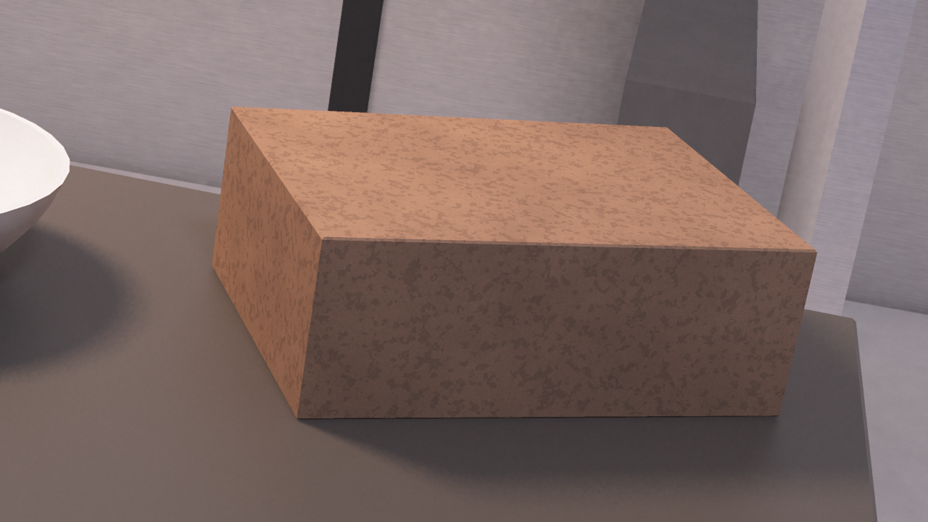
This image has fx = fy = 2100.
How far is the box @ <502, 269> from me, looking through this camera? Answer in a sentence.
From the viewpoint of this photo, the box @ <502, 269> is 0.73 metres away.
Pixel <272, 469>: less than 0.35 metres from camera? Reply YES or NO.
NO
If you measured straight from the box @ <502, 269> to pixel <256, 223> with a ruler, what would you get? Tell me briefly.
Straight-line distance, the box @ <502, 269> to pixel <256, 223>: 0.11 metres.
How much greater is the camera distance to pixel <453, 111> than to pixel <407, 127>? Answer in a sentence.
The camera's distance to pixel <453, 111> is greater than its distance to pixel <407, 127> by 2.14 metres.
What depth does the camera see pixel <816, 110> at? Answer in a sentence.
Seen from the camera, pixel <816, 110> lies at a depth of 1.98 metres.
